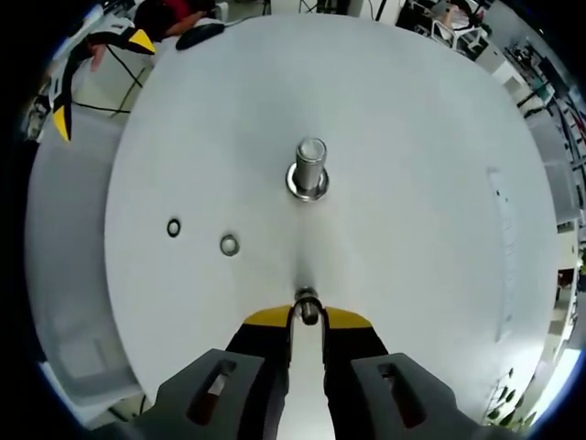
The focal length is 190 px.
Input: What depth would a depth sensor at the camera report for the surface at [265, 276] (mm)?
Output: 164mm
Input: Which one is less deep in the scene, the surface at [440, 325] or the small bolt at [308, 308]?
Output: The small bolt at [308, 308]
Input: Find the distance between the small bolt at [308, 308] and the surface at [242, 298]. (Unit: mm)
Output: 65mm
Input: Compute the depth of the surface at [253, 137] in camera coordinates. (Unit: mm)
Output: 184mm
Input: What's the camera depth reading for the surface at [200, 93] (mm)?
Output: 195mm
Input: From the camera, how far is the surface at [401, 291] (mm)?
Output: 163mm
Input: Tell me how far into the scene the surface at [340, 209] sits, measured from the camera. (Unit: mm)
Output: 174mm
